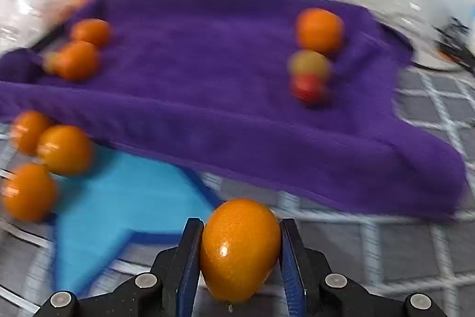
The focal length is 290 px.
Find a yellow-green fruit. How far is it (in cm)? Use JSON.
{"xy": [305, 61], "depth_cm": 18.9}
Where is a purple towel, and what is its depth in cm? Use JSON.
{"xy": [190, 86], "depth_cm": 20.3}
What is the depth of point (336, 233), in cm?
13.1
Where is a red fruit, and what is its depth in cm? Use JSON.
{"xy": [308, 88], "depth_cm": 17.4}
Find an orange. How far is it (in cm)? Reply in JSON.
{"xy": [241, 237], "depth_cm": 9.8}
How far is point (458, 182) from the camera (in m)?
0.12
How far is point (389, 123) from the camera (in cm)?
12.7
